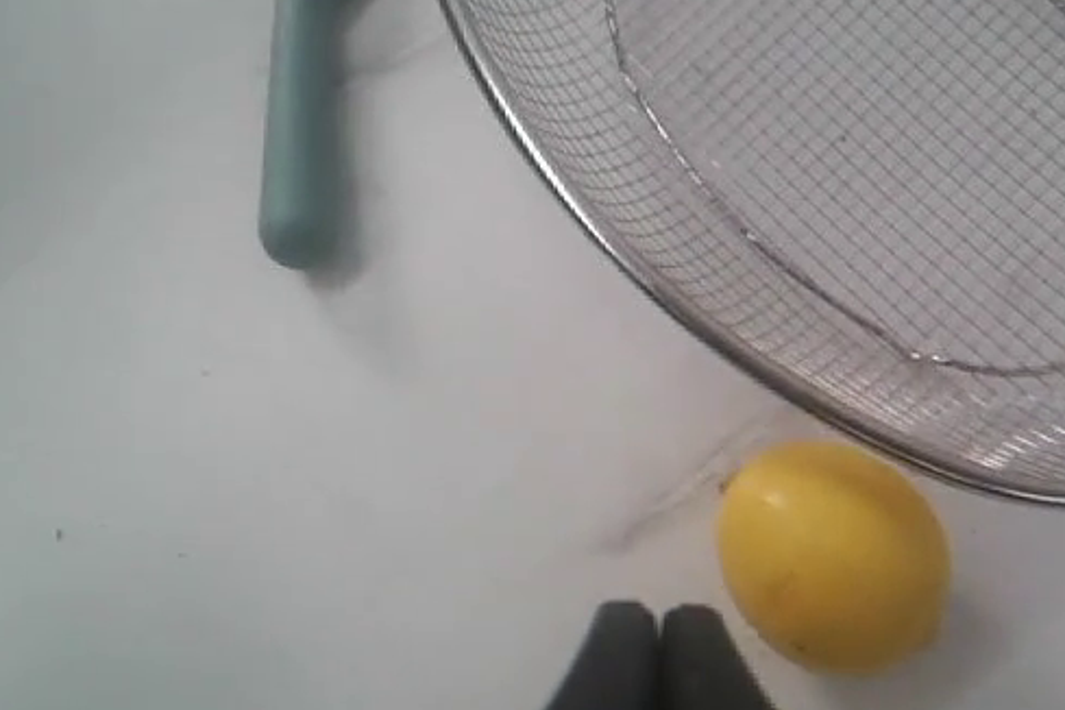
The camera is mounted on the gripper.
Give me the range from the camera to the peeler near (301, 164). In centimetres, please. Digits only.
34.4
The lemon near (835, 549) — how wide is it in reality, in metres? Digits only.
0.060
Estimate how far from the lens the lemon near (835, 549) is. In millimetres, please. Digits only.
271
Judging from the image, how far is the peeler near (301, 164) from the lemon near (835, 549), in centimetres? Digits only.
20.7
